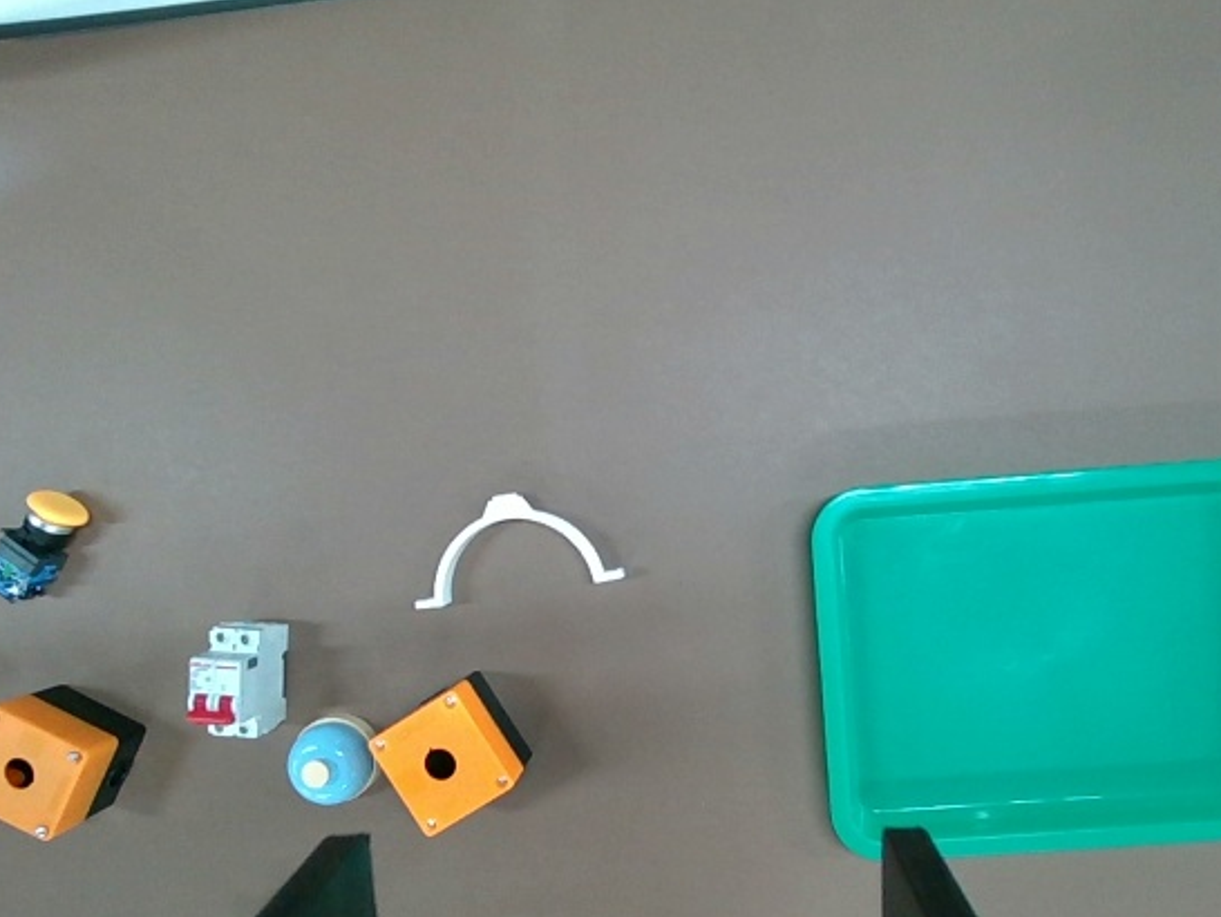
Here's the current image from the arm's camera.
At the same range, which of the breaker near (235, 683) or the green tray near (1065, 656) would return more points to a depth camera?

The green tray

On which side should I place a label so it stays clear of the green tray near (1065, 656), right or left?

Left

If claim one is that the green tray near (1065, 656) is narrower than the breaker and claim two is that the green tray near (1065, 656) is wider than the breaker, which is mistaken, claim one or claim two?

Claim one

